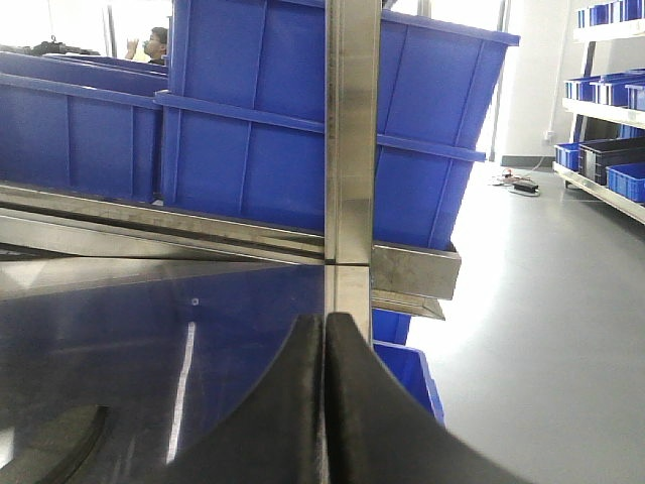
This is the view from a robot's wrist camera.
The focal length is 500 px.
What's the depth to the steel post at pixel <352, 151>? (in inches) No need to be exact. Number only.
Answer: 25
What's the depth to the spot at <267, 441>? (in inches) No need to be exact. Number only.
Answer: 3
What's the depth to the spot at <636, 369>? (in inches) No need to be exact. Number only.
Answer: 82
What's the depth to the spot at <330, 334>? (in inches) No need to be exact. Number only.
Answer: 4
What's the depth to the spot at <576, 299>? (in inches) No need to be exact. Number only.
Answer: 107
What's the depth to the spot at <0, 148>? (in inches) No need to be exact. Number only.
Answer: 32
